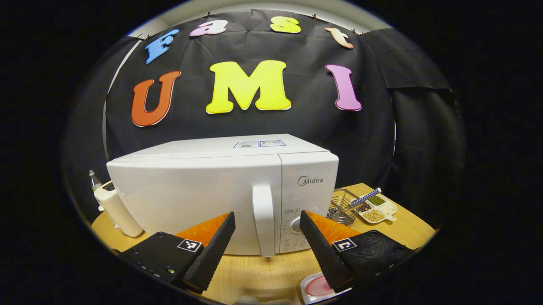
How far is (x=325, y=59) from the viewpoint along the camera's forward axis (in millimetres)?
489

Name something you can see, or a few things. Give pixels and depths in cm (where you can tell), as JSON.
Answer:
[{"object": "small white tray", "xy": [316, 288]}, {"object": "wooden table", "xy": [262, 270]}, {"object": "microwave oven", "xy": [220, 190], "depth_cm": 14.2}]

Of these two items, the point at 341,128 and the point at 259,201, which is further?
the point at 341,128

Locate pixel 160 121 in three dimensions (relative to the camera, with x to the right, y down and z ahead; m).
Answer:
(-0.471, -0.159, 0.417)

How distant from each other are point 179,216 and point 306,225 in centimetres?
17.7

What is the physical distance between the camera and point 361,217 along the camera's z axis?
295 millimetres

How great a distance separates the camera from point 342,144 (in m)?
0.581

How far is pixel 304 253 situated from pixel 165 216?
0.283 m

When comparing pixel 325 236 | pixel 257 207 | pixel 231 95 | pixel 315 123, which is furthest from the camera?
pixel 315 123

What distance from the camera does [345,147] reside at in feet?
1.924

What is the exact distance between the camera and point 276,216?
161 millimetres

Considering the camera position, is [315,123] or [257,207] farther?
[315,123]

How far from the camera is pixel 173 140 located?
0.450 meters

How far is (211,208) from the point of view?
0.147 metres

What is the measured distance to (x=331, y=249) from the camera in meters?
0.062

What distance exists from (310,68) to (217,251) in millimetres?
733

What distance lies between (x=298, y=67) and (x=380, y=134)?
61.2cm

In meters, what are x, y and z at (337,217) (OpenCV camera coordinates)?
(0.165, 0.179, 0.275)
